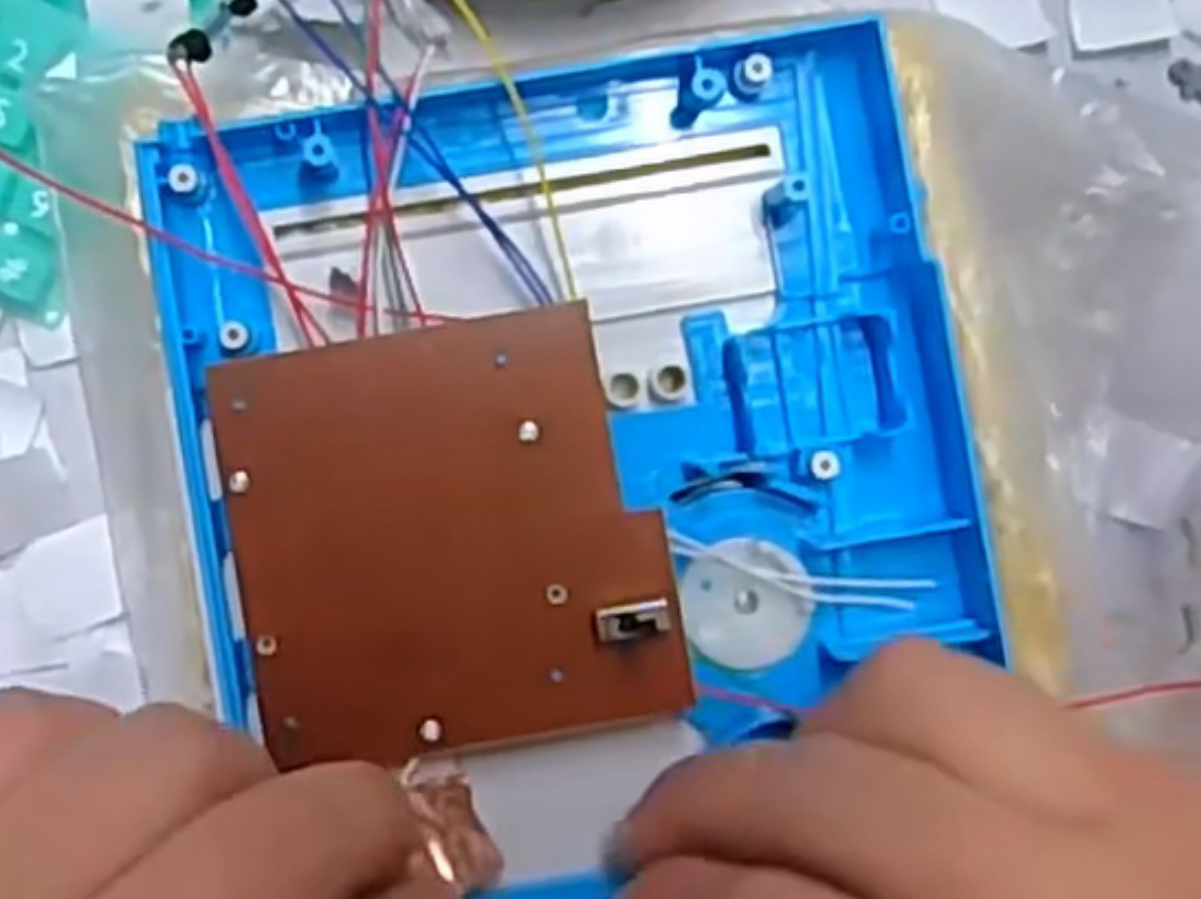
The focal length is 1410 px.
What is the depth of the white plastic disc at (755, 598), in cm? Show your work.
Edges: (680, 604), (816, 604)
Actual size ≈ 2.4 cm
Apparent size = 816 − 680 = 136 px
Distance = focal length × actual size / apparent size = 1410 × 2.4 / 136 = 24.9 cm
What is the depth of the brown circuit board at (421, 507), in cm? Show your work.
Edges: (414, 326), (491, 752)
Actual size ≈ 7.5 cm
Apparent size = √((491 − 414)² + (752 − 326)²) = 433 px
Distance = focal length × actual size / apparent size = 1410 × 7.5 / 433 = 24.4 cm
